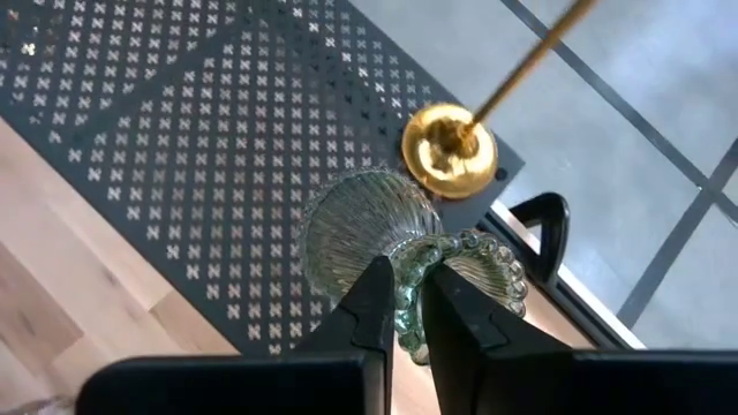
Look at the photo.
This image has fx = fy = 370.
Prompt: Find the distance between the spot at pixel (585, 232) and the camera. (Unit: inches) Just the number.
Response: 55

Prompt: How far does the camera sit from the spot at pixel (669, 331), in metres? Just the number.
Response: 1.35

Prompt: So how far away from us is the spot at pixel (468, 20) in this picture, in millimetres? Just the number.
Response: 1566

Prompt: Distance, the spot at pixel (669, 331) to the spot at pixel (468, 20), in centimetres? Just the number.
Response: 143

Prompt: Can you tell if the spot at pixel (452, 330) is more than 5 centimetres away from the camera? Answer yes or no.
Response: yes

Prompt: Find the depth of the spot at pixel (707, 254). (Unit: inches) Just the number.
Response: 58

